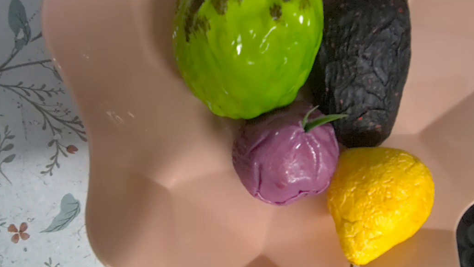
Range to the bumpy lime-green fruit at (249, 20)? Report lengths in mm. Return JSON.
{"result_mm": 126}
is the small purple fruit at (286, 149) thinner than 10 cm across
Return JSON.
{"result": true}
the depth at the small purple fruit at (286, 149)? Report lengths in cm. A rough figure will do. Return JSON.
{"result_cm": 16}
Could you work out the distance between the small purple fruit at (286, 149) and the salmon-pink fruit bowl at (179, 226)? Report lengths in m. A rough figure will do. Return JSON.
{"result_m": 0.07}
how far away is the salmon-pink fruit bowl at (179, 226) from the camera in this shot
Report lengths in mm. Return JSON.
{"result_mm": 171}
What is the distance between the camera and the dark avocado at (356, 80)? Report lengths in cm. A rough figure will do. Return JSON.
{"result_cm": 16}
